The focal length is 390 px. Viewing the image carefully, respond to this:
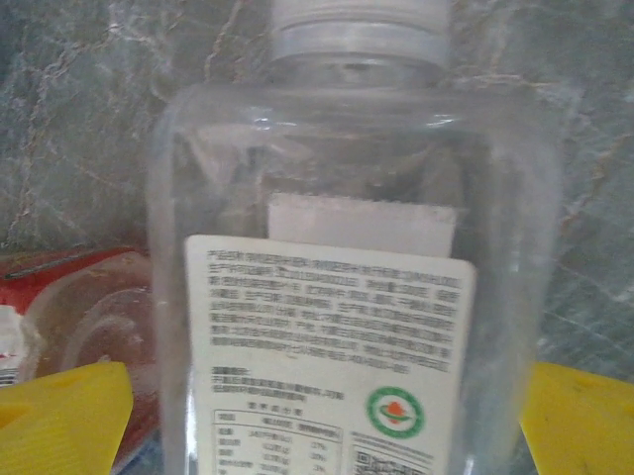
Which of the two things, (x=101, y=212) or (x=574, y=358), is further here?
(x=101, y=212)

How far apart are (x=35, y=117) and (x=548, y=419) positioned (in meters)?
0.192

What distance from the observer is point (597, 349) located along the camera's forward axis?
120mm

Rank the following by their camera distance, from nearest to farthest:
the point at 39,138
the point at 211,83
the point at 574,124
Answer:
1. the point at 574,124
2. the point at 211,83
3. the point at 39,138

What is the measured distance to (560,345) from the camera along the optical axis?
0.123 metres

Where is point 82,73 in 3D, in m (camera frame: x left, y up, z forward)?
(0.087, 0.059, 0.140)

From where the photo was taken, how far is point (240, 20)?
0.123 meters

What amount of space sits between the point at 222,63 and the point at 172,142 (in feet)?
0.104

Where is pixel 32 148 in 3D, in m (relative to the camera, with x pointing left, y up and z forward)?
(0.115, 0.034, 0.152)

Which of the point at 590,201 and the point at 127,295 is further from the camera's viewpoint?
the point at 127,295

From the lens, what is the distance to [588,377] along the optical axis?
81 mm

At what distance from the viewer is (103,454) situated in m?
0.083

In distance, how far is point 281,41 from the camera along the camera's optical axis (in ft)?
0.386

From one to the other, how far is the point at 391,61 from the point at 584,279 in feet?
0.286

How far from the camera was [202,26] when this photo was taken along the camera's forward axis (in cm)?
12.6

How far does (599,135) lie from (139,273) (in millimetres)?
161

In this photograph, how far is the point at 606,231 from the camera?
0.367 feet

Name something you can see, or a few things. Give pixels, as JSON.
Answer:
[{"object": "clear bottle", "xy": [347, 248]}]
